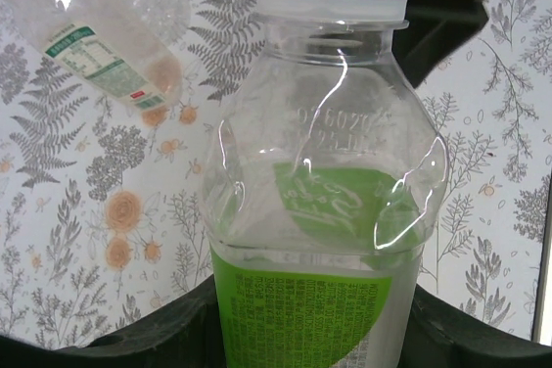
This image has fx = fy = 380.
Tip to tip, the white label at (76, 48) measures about 10.7 centimetres.
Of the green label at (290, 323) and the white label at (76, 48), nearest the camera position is the green label.
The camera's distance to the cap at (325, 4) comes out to 7.7 centimetres.
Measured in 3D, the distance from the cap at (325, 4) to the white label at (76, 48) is 29.0 centimetres.
